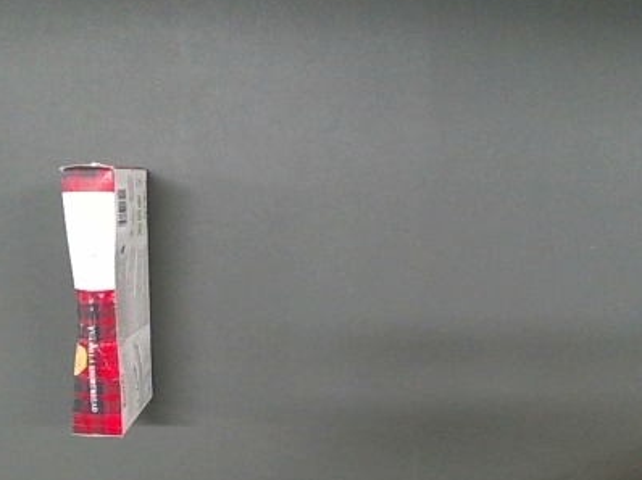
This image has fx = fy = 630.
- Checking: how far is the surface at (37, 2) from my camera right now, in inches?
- ~20.6 in
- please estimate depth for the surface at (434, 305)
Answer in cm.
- ~55.6 cm
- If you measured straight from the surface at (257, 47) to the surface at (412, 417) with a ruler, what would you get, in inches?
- ~13.8 in
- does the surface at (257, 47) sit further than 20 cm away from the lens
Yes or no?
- yes
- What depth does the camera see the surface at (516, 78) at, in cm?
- ~54.1 cm
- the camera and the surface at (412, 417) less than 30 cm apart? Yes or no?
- no
